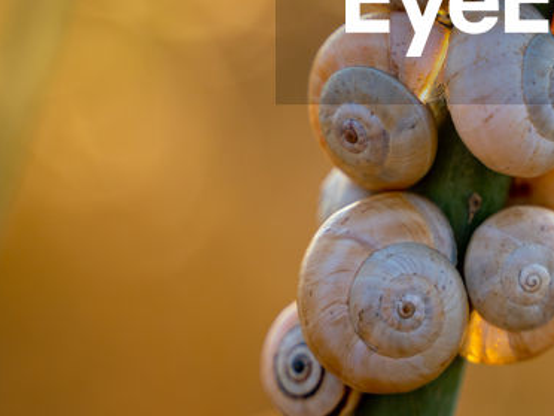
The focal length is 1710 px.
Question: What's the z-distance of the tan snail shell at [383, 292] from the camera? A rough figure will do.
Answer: It's 13 cm away.

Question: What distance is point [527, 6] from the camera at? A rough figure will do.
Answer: 13 cm, roughly.

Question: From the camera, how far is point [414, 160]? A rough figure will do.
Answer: Roughly 14 cm.

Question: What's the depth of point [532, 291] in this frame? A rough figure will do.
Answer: It's roughly 13 cm from the lens.

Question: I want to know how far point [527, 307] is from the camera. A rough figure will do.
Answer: About 13 cm.

